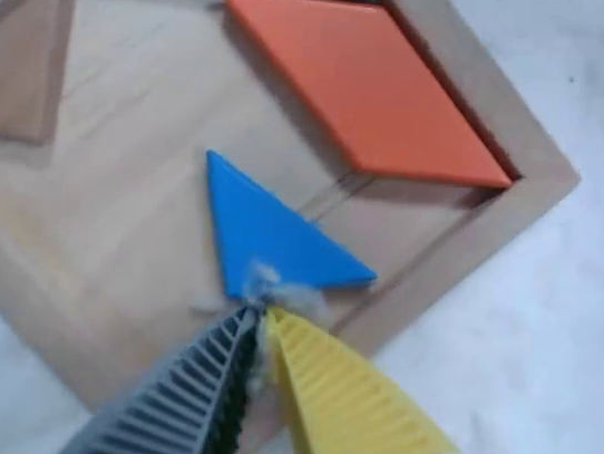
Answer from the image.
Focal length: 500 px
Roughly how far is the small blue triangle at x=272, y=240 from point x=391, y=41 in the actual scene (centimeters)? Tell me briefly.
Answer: Measured in 3D, the distance from the small blue triangle at x=272, y=240 to point x=391, y=41 is 5.1 centimeters.
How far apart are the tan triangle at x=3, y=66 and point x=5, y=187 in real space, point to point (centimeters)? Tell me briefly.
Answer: Between the tan triangle at x=3, y=66 and point x=5, y=187, the distance is 2.7 centimeters.
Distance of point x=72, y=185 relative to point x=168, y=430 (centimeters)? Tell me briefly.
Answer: Measured in 3D, the distance from point x=168, y=430 to point x=72, y=185 is 6.2 centimeters.
